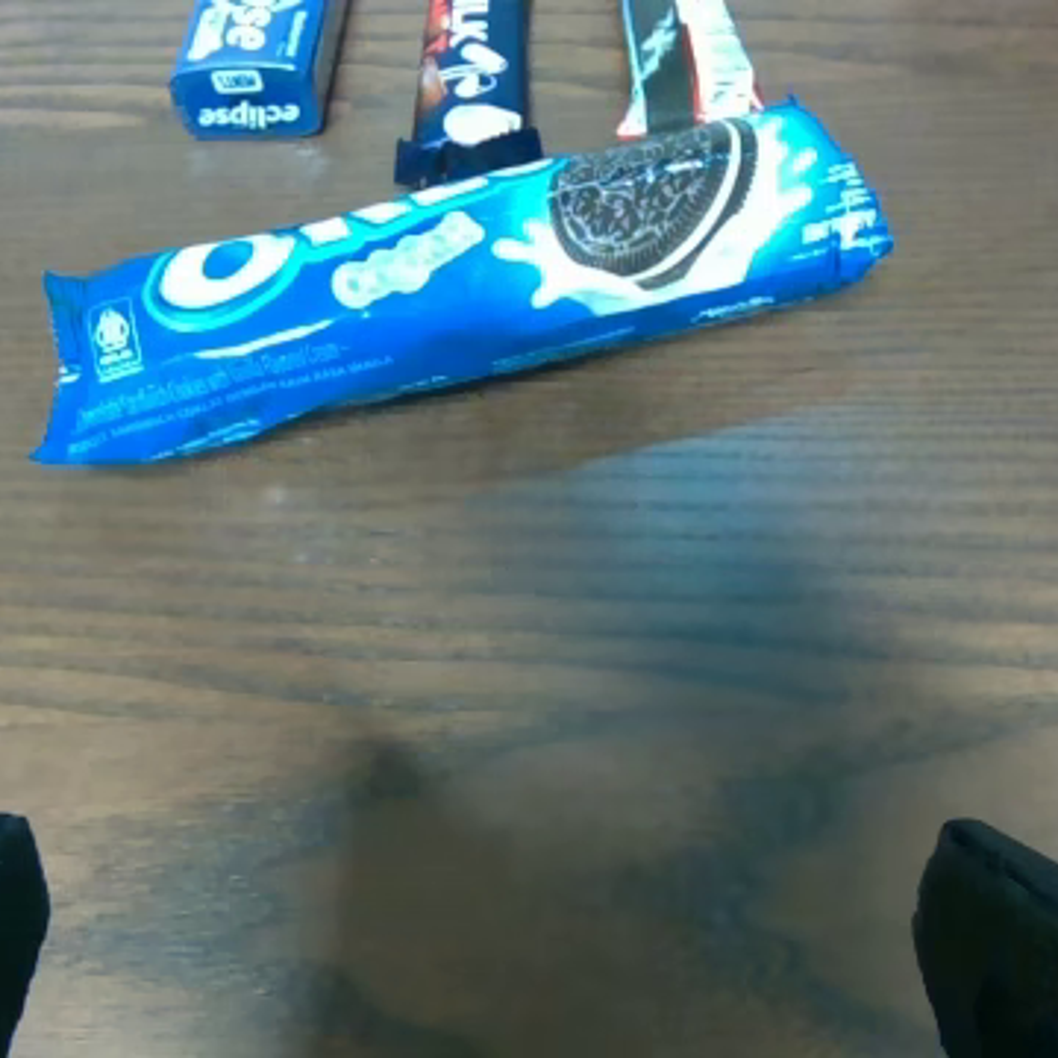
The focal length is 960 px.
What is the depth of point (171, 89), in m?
0.258
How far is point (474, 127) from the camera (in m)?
0.243
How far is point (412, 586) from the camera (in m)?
0.202
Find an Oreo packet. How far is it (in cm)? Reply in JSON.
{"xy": [559, 260], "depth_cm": 19.3}
